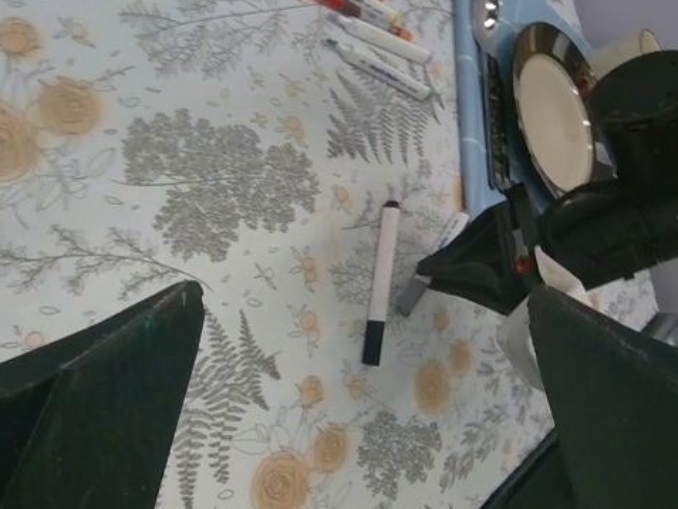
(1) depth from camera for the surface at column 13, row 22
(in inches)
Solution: About 10.7in.
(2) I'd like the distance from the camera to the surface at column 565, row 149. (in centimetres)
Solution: About 61.6cm.
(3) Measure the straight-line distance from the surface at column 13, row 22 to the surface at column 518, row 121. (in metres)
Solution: About 0.414m.
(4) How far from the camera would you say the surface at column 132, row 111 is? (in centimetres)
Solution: About 30.5cm.
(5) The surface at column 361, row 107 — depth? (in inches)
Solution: About 16.7in.
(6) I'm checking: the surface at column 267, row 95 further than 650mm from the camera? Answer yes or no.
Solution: No.
